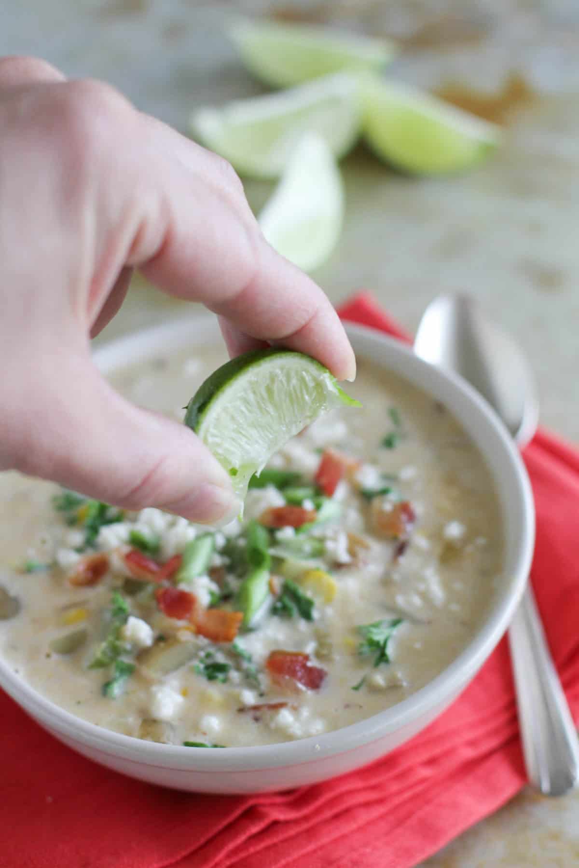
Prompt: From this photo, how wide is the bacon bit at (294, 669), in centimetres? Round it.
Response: About 1 cm across.

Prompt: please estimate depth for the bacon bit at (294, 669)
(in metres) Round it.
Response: I'd estimate 0.40 m.

